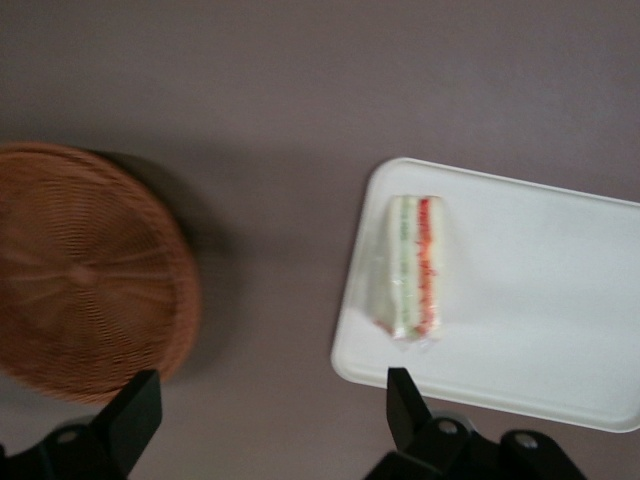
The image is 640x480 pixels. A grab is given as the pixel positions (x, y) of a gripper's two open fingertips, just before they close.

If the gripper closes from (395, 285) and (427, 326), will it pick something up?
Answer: No

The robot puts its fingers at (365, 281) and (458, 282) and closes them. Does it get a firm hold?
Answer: Yes

